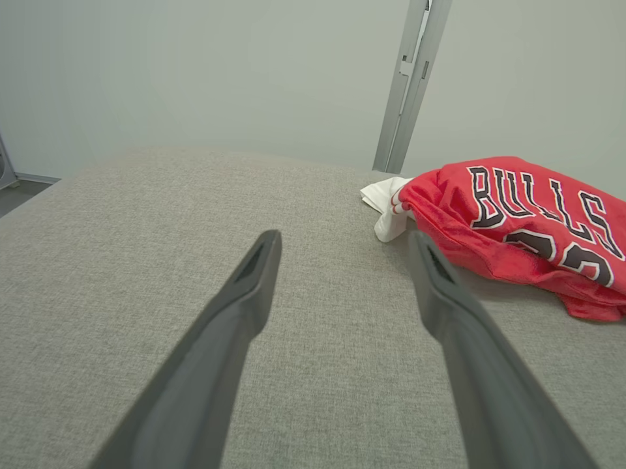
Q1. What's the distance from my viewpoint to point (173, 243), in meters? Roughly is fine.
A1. 0.28 m

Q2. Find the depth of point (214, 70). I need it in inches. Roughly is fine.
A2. 27 in

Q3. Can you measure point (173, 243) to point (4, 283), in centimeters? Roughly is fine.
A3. 11 cm

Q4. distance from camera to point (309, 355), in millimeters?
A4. 207 mm

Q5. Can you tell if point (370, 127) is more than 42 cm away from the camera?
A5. yep

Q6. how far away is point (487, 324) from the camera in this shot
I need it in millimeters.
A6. 69 mm

